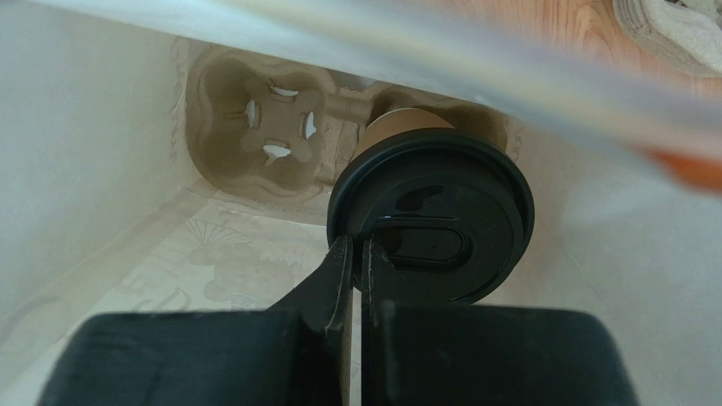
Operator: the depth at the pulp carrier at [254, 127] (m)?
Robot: 0.29 metres
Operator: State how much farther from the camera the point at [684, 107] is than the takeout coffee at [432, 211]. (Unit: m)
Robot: 0.12 metres
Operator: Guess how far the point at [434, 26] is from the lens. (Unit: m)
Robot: 0.25 metres
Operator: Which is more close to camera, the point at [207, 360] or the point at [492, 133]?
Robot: the point at [207, 360]
